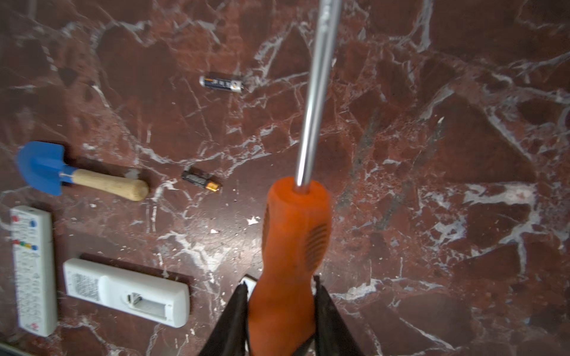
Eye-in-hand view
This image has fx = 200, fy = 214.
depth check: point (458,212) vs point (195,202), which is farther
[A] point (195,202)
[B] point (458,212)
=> [A] point (195,202)
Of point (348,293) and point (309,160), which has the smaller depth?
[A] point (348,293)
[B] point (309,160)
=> [B] point (309,160)
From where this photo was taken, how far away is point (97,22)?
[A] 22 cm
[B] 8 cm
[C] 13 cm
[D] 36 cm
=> [A] 22 cm
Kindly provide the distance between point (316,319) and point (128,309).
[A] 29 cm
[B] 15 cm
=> [A] 29 cm
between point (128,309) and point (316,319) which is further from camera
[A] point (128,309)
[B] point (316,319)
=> [A] point (128,309)
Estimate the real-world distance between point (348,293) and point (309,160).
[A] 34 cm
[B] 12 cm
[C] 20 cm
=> [C] 20 cm
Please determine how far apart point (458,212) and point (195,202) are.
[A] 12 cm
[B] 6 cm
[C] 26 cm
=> [C] 26 cm
